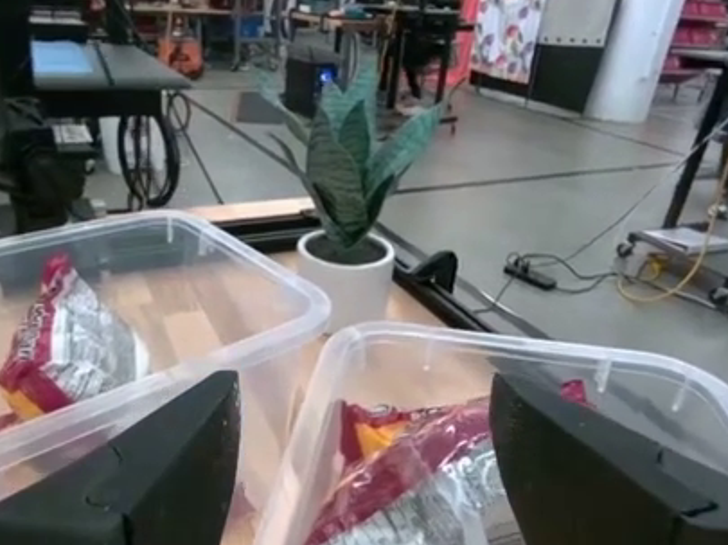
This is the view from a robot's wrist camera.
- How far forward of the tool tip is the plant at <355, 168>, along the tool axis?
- About 41.8cm.
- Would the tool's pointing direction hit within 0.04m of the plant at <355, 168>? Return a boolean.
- true
